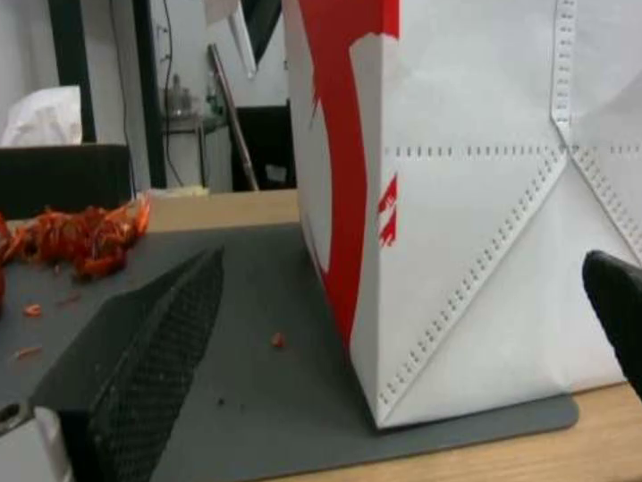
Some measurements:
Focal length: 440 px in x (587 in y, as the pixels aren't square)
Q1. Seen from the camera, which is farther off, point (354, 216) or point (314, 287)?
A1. Point (314, 287)

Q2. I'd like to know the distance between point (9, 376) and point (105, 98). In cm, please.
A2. 91.0 cm

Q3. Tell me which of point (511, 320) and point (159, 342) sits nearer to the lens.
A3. Point (159, 342)

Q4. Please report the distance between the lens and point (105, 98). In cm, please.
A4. 107.6 cm

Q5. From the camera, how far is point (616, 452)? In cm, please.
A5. 18.2 cm

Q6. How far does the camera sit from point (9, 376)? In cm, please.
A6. 28.0 cm

